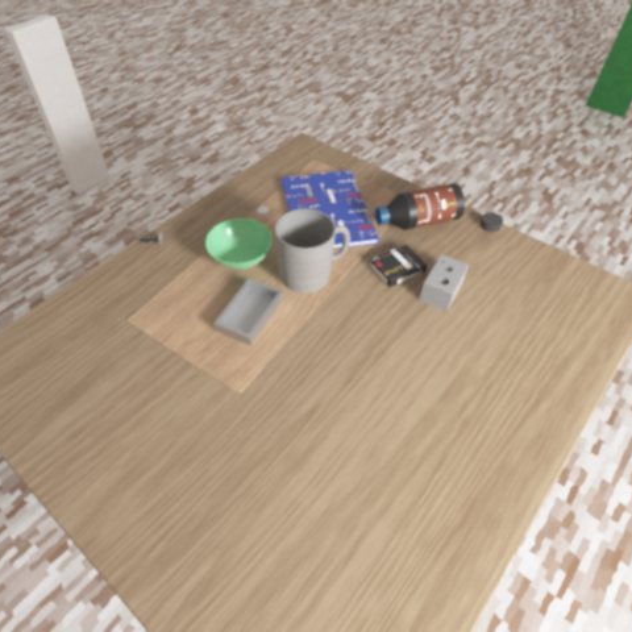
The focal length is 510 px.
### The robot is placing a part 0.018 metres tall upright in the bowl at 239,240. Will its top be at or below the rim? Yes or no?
Yes.

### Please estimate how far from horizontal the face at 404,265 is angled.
1°.

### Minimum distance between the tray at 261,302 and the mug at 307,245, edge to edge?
0.021 metres.

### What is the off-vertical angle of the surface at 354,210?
90°.

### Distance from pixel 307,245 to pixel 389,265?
0.131 metres.

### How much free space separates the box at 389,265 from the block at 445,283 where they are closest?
0.014 metres.

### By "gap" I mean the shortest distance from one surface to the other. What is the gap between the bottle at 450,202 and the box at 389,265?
0.033 metres.

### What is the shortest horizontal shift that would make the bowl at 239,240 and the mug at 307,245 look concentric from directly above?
0.108 metres.

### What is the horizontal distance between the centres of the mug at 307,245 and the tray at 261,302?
0.115 metres.

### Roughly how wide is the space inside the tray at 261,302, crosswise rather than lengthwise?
0.048 metres.

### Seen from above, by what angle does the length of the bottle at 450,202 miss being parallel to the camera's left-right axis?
17°.

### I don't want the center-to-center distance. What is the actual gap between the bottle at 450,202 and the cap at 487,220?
0.037 metres.

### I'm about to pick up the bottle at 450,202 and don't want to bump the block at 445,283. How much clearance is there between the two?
0.085 metres.

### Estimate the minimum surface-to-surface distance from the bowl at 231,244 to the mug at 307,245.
0.015 metres.

